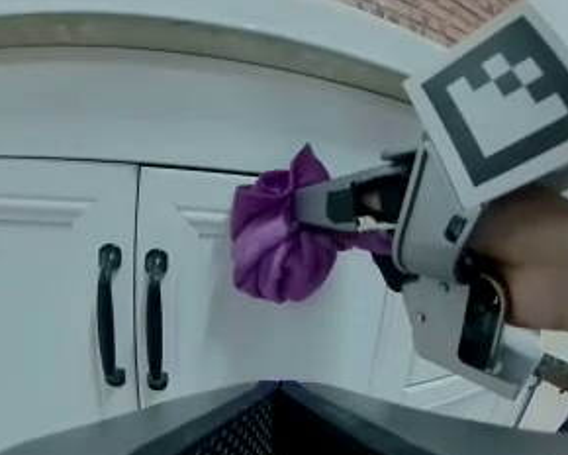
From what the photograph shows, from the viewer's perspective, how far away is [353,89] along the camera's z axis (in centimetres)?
25.8

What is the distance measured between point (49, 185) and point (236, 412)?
218 millimetres

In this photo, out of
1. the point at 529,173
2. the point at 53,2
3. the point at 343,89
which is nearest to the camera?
the point at 529,173

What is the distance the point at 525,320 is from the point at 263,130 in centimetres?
21.7

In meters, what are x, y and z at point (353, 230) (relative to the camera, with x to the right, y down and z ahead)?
(0.040, 0.002, 0.168)

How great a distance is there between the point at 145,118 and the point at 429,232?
8.20 inches

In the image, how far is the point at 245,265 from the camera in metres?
0.22

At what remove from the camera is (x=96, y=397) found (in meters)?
0.21

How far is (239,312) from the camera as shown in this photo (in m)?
0.25

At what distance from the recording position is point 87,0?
147 millimetres

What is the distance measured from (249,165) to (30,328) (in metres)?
0.23

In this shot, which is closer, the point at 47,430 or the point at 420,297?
the point at 420,297

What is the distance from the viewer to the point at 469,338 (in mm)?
125

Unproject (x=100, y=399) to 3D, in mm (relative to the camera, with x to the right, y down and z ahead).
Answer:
(-161, 151, 212)

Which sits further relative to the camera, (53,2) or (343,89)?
(343,89)

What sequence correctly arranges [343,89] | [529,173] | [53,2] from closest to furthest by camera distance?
[529,173] < [53,2] < [343,89]

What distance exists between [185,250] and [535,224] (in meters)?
0.22

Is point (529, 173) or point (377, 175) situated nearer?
point (529, 173)

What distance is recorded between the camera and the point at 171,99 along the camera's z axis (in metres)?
0.21

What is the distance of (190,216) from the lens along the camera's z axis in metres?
0.23

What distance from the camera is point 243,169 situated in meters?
0.24

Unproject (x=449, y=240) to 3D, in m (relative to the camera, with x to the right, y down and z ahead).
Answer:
(0.066, 0.005, 0.110)

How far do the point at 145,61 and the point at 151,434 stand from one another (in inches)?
9.55
